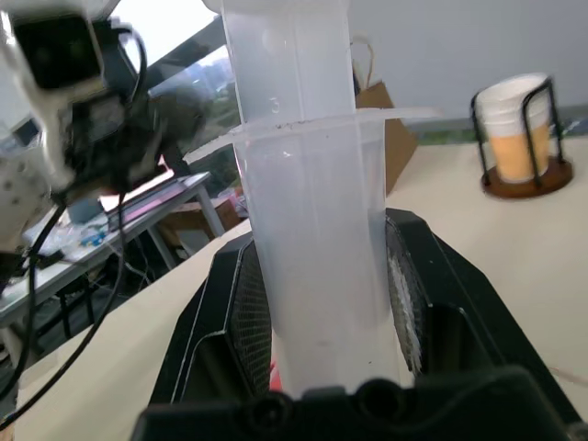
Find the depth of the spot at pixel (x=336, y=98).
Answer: 8.2 cm
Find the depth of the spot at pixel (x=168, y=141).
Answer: 23.0 cm
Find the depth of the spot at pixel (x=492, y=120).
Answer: 45.3 cm
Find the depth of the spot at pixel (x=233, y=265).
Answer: 8.0 cm
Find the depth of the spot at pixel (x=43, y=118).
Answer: 19.7 cm
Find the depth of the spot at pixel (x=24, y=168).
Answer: 26.1 cm
